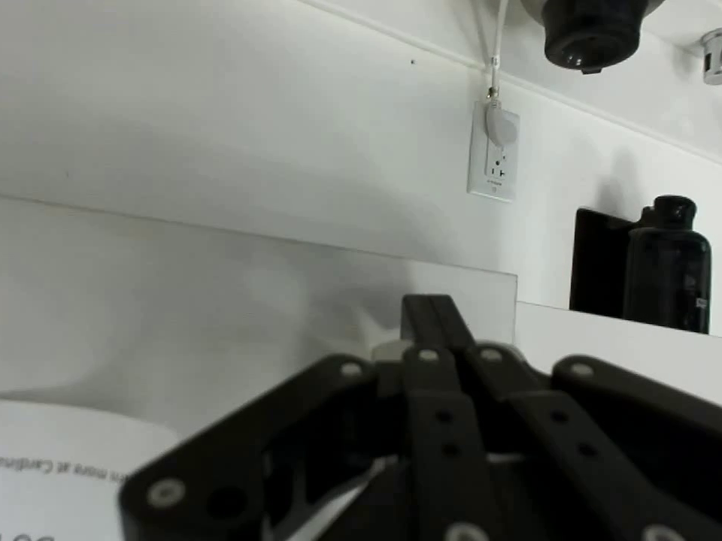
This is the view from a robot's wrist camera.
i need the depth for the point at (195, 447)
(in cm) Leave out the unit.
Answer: 9
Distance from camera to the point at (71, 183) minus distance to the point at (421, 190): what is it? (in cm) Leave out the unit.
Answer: -19
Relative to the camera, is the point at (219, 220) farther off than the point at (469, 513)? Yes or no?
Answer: Yes
